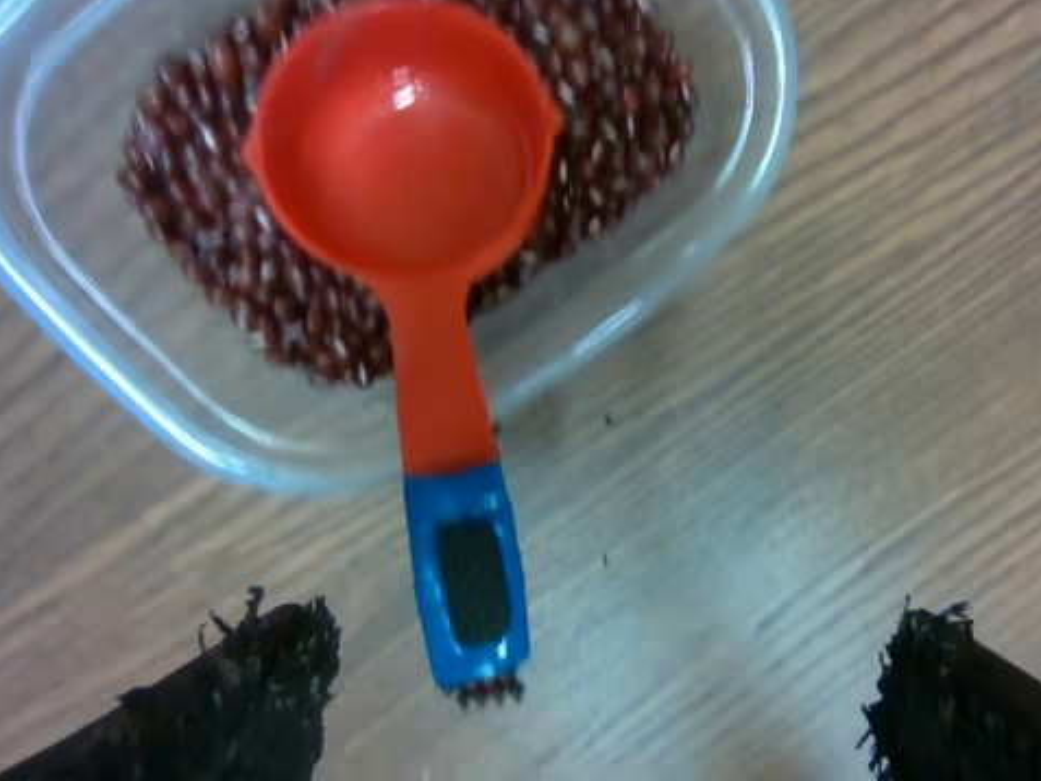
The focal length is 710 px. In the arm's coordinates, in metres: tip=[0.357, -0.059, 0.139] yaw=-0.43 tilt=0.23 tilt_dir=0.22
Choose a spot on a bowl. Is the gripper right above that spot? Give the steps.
Bowl: pixel (92, 57)
Going straight down, the gripper lands at: (540, 364)
Gap right in the picture ≈ -0.118 m
Gap up in the picture ≈ 0.089 m
Picture right, in the arm's axes = (cos(yaw), sin(yaw)) = (cos(-0.43), sin(-0.43)) = (0.909, -0.417)
Picture up, in the arm's axes = (-sin(yaw), cos(yaw)) = (0.417, 0.909)
Move = gap right · picture right + gap up · picture up = -0.118 · (0.909, -0.417) + 0.089 · (0.417, 0.909) = (-0.070, 0.130) m
New position = tip + move = (0.357, -0.059) + (-0.070, 0.130) = (0.287, 0.071) m
Length of the move = √((-0.070)² + 0.130²) = 0.148 m
Lined up (within 0.02 m)? 0.148 ≥ 0.02, so no
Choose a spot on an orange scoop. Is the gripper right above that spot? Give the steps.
Orange scoop: pixel (409, 118)
Going straight down, the gripper lands at: (540, 364)
Gap right in the picture ≈ -0.033 m
Gap up in the picture ≈ 0.073 m
Picture right, in the arm's axes = (cos(yaw), sin(yaw)) = (cos(-0.43), sin(-0.43)) = (0.909, -0.417)
Picture up, in the arm's axes = (-sin(yaw), cos(yaw)) = (0.417, 0.909)
Move = gap right · picture right + gap up · picture up = -0.033 · (0.909, -0.417) + 0.073 · (0.417, 0.909) = (0.000, 0.080) m
New position = tip + move = (0.357, -0.059) + (0.000, 0.080) = (0.357, 0.021) m
Length of the move = √(0.000² + 0.080²) = 0.080 m
Lined up (within 0.02 m)? 0.080 ≥ 0.02, so no
